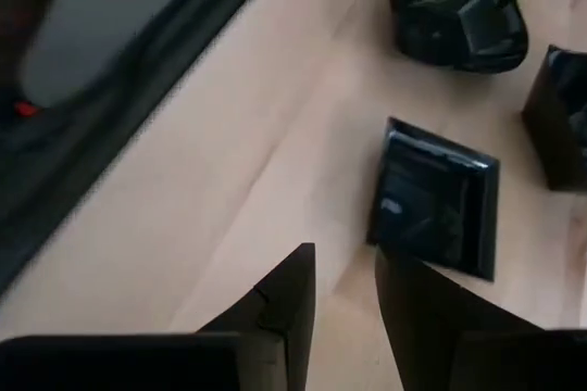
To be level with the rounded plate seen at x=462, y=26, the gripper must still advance twelve centimetres.
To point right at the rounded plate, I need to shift seven centimetres right and eight centimetres up.
